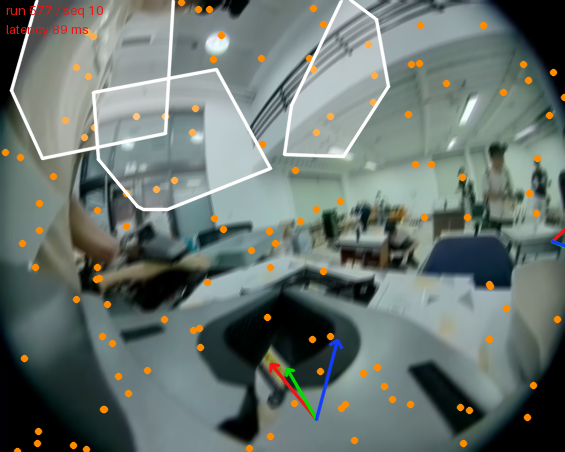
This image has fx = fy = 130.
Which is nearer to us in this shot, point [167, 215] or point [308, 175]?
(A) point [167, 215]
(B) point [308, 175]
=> A
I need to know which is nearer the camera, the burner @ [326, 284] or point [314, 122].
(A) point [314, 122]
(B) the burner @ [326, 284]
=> B
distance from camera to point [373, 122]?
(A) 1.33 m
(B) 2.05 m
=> B
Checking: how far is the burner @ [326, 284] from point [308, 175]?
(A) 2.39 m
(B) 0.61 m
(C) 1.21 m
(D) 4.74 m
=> D
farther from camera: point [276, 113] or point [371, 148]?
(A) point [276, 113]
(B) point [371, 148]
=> B
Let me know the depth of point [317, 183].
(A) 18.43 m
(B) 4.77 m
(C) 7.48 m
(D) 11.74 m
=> B
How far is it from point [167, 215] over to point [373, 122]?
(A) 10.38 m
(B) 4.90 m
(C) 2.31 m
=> B
